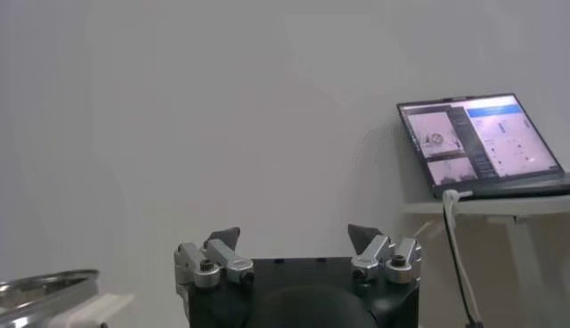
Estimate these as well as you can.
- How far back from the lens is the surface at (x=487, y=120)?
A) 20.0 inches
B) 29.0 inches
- B
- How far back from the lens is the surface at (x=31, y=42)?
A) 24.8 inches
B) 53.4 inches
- A
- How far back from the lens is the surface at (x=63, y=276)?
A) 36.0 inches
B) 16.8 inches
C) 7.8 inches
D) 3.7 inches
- B
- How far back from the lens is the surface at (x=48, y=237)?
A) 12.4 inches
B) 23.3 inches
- B
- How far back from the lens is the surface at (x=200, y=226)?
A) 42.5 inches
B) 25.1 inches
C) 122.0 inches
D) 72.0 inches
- B
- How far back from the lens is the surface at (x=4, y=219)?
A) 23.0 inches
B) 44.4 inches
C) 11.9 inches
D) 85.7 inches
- A
